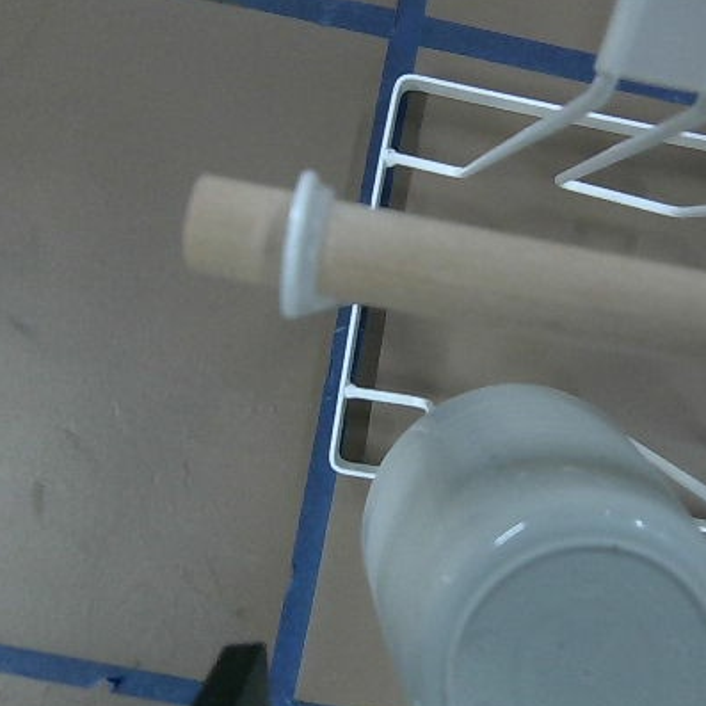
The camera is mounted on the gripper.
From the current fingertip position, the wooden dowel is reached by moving 0.020 m left, 0.076 m up and 0.044 m back.
